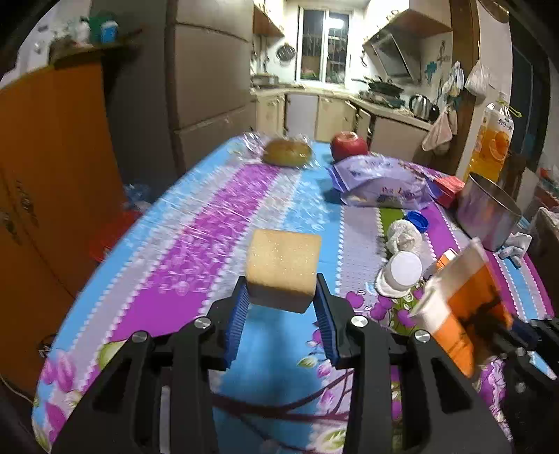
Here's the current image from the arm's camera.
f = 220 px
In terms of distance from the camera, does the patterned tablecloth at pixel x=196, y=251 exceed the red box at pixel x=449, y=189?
no
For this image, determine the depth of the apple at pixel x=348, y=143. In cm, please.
That's 39 centimetres.
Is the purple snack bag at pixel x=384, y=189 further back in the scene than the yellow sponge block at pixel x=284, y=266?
yes
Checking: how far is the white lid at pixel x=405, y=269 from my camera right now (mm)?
192 millimetres from the camera.
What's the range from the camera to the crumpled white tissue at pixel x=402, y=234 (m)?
0.21 metres, roughly.
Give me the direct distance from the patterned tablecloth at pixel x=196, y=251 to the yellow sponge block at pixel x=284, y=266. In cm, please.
Roughly 15 centimetres in a straight line.
